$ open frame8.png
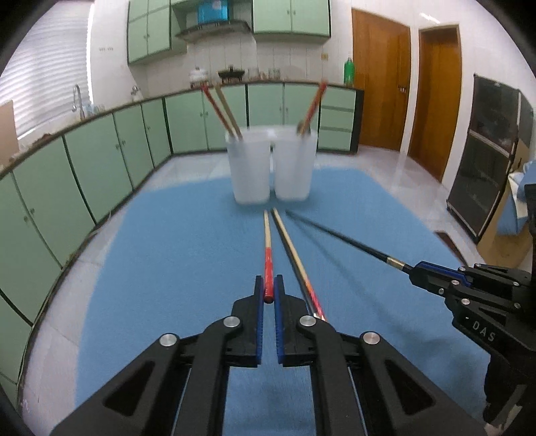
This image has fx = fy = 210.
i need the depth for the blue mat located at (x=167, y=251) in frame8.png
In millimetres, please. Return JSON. {"answer_mm": 278}
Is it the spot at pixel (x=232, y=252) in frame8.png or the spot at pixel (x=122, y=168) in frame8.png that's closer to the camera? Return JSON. {"answer": "spot at pixel (x=232, y=252) in frame8.png"}
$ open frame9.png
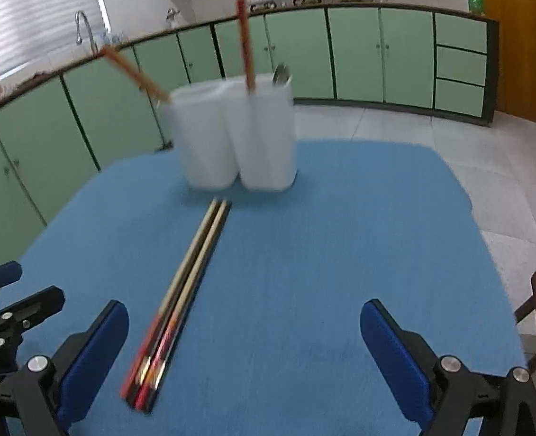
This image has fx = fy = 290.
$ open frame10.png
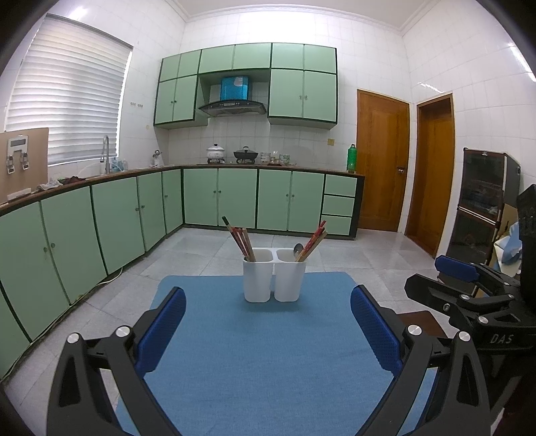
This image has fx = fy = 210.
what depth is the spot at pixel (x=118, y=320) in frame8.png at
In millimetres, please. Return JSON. {"answer_mm": 184}
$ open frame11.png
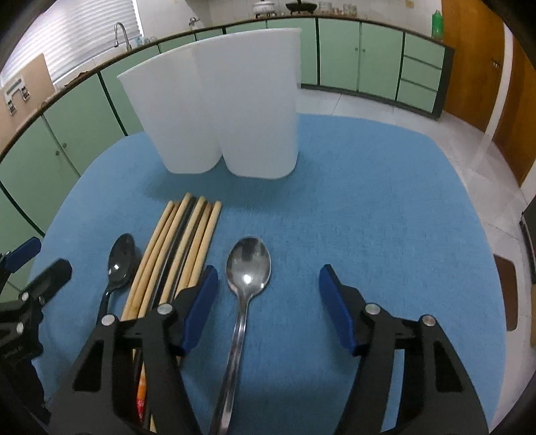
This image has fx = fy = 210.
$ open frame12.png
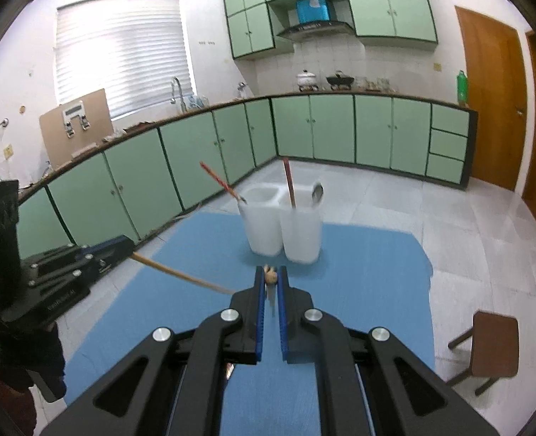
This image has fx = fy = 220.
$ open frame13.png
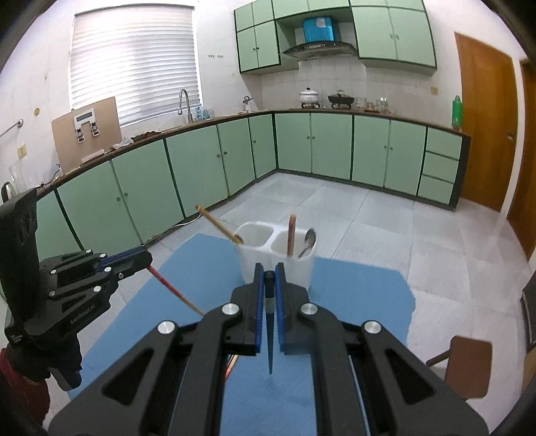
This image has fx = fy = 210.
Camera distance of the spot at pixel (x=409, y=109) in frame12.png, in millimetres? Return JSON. {"answer_mm": 1390}
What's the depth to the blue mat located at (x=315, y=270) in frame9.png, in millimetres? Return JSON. {"answer_mm": 244}
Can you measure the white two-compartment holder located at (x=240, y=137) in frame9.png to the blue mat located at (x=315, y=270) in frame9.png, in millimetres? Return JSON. {"answer_mm": 162}
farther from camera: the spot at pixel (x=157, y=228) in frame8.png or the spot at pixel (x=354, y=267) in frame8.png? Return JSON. {"answer": "spot at pixel (x=157, y=228) in frame8.png"}
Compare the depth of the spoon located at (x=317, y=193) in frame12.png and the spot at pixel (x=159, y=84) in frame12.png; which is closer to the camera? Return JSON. {"answer": "spoon located at (x=317, y=193) in frame12.png"}
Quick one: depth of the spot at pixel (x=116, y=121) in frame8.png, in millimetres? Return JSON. {"answer_mm": 1080}
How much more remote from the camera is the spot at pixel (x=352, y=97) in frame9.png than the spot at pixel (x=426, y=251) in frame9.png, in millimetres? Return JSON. {"answer_mm": 1672}
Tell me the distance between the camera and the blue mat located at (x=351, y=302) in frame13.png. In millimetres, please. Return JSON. {"answer_mm": 361}
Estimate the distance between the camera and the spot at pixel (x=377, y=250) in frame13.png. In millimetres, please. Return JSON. {"answer_mm": 1175}
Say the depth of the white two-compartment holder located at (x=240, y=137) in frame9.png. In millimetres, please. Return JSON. {"answer_mm": 306}
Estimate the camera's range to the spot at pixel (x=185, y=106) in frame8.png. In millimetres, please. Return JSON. {"answer_mm": 1771}
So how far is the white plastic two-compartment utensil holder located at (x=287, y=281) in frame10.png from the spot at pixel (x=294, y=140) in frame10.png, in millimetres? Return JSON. {"answer_mm": 2394}
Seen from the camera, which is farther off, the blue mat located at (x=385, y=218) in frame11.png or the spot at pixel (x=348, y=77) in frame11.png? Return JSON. {"answer": "spot at pixel (x=348, y=77) in frame11.png"}
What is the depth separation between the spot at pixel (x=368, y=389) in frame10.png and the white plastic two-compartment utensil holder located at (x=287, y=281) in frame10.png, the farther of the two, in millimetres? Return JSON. {"answer_mm": 230}
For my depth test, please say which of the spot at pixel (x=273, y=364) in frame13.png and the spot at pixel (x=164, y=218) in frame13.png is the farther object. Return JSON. {"answer": "spot at pixel (x=164, y=218) in frame13.png"}
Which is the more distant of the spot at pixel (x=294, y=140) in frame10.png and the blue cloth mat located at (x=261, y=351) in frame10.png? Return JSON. {"answer": "spot at pixel (x=294, y=140) in frame10.png"}
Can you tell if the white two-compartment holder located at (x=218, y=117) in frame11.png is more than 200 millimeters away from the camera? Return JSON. {"answer": false}
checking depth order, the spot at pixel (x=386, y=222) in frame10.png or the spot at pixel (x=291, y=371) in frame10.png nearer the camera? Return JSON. {"answer": "spot at pixel (x=291, y=371) in frame10.png"}
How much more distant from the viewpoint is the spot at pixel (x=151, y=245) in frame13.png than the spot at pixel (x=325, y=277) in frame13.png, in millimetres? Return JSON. {"answer_mm": 991}
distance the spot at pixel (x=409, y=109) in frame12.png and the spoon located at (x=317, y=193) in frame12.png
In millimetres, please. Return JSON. {"answer_mm": 1755}
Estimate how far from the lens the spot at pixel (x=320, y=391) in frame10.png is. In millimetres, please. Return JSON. {"answer_mm": 258}
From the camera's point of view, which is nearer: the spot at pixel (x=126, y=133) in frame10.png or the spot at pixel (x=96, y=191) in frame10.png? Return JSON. {"answer": "spot at pixel (x=96, y=191) in frame10.png"}
